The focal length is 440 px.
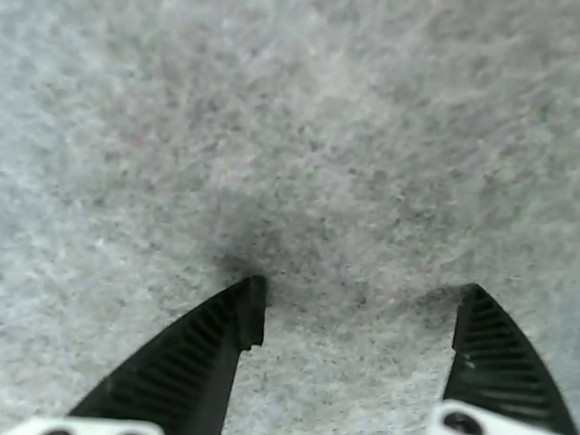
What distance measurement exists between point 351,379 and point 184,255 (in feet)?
0.270

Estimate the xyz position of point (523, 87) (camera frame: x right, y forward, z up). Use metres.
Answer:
(0.050, 0.096, 0.028)

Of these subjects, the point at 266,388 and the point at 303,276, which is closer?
the point at 303,276

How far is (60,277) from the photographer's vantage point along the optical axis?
12.2 cm

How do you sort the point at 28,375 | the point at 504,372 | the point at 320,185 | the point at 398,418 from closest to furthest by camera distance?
the point at 504,372 < the point at 320,185 < the point at 28,375 < the point at 398,418

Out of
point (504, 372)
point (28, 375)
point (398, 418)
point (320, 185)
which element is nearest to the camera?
point (504, 372)

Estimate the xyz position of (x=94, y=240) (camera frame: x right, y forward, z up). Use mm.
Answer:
(-51, 115, -6)

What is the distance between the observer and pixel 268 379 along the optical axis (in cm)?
16.1

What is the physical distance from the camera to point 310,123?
3.87 inches

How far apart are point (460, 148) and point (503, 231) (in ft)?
0.101

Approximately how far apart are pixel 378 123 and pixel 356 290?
5.5cm

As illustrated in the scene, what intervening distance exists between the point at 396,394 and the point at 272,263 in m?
0.084

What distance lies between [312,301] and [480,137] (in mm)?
66

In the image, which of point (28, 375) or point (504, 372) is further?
point (28, 375)

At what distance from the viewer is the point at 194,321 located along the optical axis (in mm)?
103

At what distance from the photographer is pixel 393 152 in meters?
0.104

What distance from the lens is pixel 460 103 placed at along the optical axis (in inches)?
3.84

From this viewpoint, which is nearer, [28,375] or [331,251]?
[331,251]

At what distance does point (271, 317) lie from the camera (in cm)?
13.9

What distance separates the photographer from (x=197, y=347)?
0.097 meters

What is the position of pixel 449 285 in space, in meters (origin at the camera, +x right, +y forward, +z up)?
(0.047, 0.133, -0.020)

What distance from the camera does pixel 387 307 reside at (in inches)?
5.46

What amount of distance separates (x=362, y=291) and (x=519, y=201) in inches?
1.92
